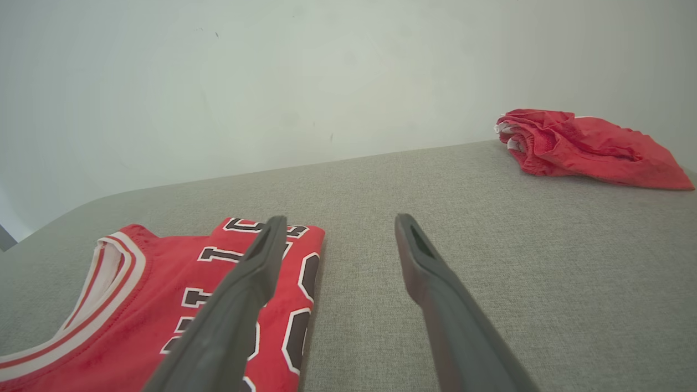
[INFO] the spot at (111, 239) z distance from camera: 253 mm
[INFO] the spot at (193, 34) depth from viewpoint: 574 mm
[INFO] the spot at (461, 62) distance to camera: 554 mm
